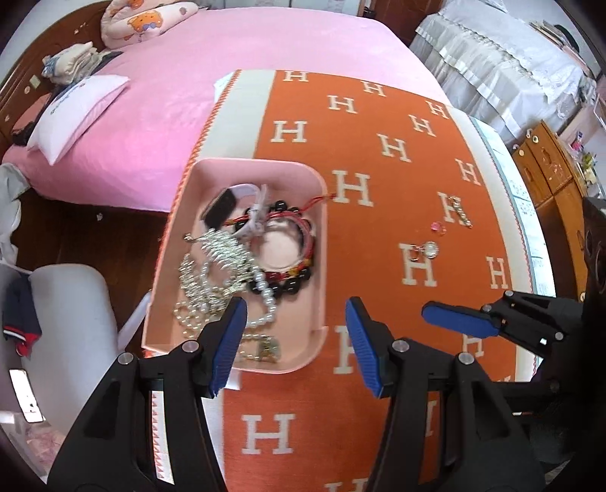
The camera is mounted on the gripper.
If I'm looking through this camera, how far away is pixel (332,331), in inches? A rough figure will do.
8 inches.
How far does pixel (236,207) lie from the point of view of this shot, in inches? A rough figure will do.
9 inches.
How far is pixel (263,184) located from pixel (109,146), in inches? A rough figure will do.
22 inches.
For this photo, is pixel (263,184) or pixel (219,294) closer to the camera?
Pixel (219,294).
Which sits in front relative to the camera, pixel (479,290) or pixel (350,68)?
Pixel (479,290).
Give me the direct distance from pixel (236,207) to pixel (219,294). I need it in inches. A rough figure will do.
4 inches.
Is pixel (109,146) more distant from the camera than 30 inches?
No.
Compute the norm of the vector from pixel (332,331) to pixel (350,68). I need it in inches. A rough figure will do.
32 inches.
